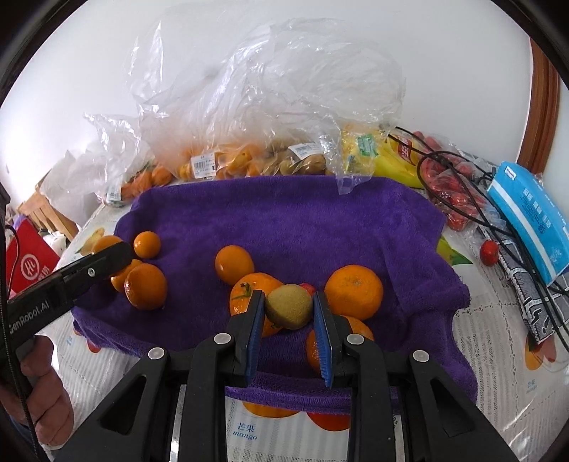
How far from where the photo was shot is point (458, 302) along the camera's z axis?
0.103 metres

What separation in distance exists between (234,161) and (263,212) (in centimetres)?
10.4

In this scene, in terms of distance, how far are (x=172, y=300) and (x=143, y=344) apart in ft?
0.213

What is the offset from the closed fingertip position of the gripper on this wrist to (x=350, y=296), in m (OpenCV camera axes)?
(0.038, -0.001, 0.005)

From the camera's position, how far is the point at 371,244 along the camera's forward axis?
0.645 feet

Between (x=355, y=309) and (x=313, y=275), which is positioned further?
(x=313, y=275)

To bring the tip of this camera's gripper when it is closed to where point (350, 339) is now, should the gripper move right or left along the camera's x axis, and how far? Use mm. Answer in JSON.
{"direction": "right", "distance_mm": 22}

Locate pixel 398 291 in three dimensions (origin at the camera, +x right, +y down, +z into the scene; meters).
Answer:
(0.083, 0.038, 0.148)

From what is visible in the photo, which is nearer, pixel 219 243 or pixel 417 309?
pixel 417 309

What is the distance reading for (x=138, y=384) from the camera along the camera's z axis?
4.8cm

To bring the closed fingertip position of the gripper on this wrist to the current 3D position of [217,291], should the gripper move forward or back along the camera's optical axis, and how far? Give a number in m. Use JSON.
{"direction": "forward", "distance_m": 0.050}

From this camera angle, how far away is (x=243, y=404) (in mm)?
116

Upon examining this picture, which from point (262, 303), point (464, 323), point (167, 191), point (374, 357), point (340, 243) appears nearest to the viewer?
point (374, 357)

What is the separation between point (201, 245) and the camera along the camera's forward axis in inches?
8.75

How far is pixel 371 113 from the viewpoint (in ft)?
0.593

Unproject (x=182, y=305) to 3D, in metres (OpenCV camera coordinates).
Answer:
(-0.095, 0.057, 0.172)

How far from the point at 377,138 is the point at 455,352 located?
0.250 metres

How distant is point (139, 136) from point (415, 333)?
348 mm

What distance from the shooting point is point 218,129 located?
25.1cm

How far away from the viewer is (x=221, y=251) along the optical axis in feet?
0.573

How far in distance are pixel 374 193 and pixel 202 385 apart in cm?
22.5

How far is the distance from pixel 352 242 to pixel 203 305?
147 millimetres

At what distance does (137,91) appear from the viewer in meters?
0.127

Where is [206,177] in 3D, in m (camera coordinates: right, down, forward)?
(-0.131, -0.101, 0.316)

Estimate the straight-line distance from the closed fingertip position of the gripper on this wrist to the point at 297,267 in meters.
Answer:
0.062

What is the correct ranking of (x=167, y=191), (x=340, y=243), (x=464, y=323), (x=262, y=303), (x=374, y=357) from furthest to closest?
(x=167, y=191) > (x=340, y=243) > (x=464, y=323) > (x=262, y=303) > (x=374, y=357)
